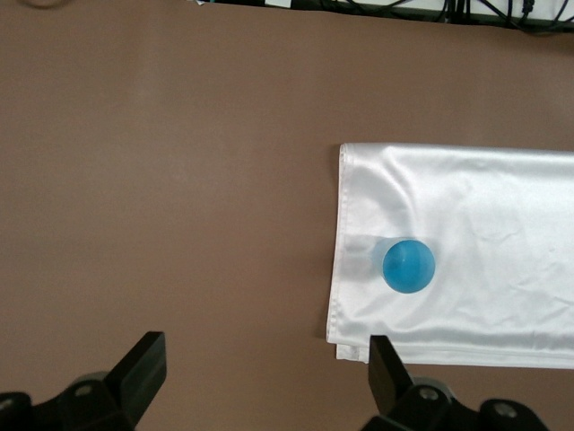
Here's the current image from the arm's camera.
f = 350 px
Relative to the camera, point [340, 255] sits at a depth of 55.5 cm.
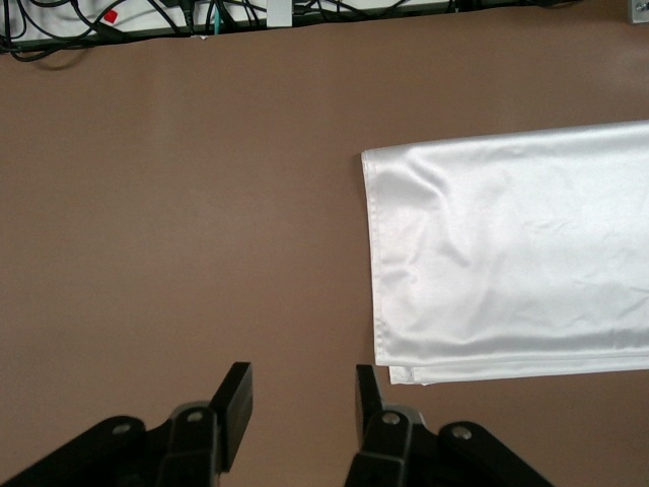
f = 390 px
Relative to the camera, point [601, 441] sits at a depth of 57.2 cm.
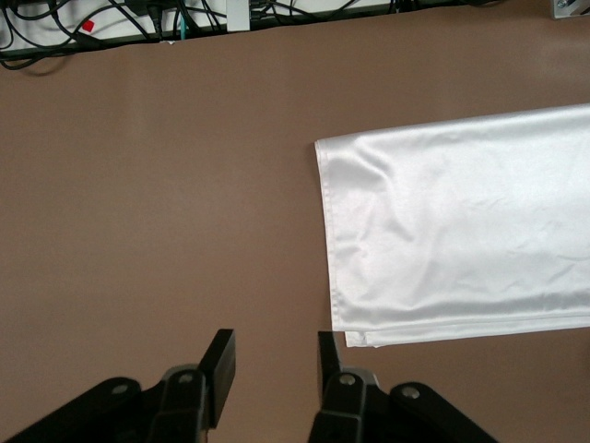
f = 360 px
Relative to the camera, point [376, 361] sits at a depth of 59.9 cm.
